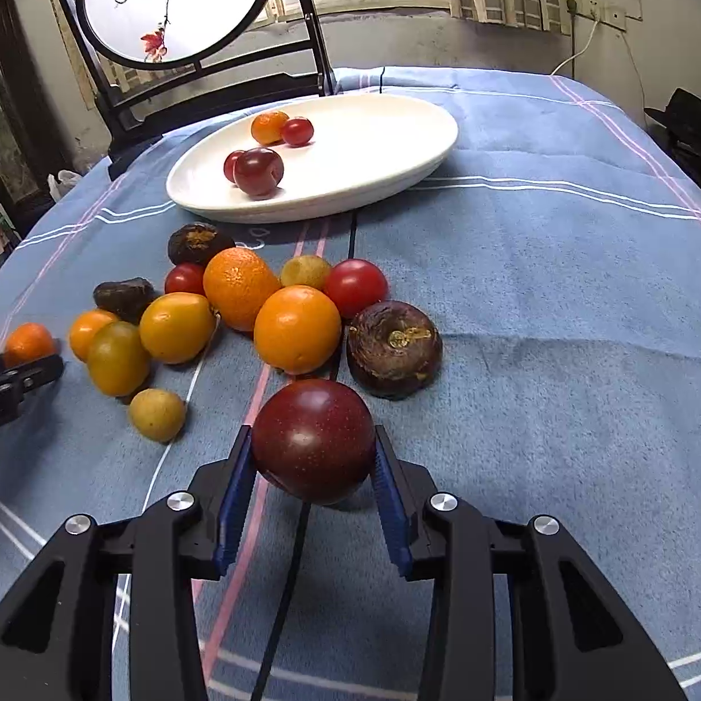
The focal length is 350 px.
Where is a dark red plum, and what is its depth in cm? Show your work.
Pixel: (315, 440)
Edge pixels: (270, 398), (361, 483)
Span in the image = √((361 - 270)² + (483 - 398)²) = 125 px
Real span ≈ 3.8 cm
Distance = focal length · real span / span in the image = 350 · 3.8 / 125 = 10.6 cm
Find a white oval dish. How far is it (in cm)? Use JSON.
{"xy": [369, 185], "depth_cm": 18.7}
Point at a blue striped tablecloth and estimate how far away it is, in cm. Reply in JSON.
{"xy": [570, 311], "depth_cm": 14.4}
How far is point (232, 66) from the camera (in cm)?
35.5
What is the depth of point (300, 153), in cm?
29.9
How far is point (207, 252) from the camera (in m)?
0.194
